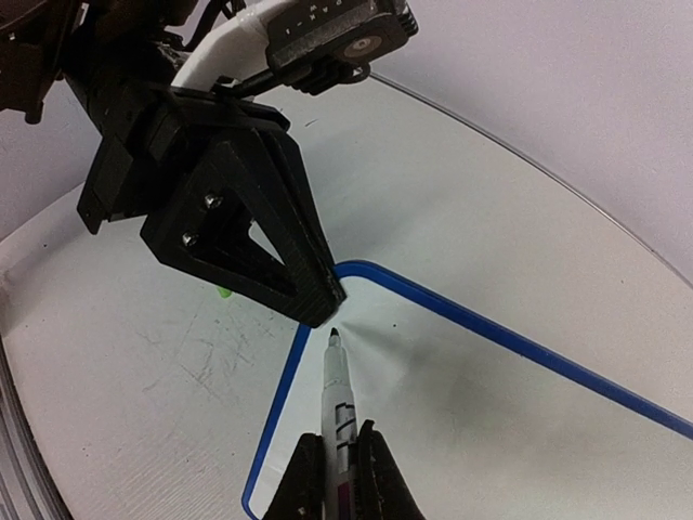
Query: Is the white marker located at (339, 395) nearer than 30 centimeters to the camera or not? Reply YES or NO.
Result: YES
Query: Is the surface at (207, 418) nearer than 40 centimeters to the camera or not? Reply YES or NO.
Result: YES
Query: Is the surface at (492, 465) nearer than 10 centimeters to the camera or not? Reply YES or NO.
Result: NO
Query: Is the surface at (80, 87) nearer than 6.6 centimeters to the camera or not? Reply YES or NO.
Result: NO
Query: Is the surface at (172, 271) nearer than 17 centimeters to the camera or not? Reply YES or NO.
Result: NO
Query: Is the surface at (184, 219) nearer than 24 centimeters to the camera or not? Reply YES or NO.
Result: YES
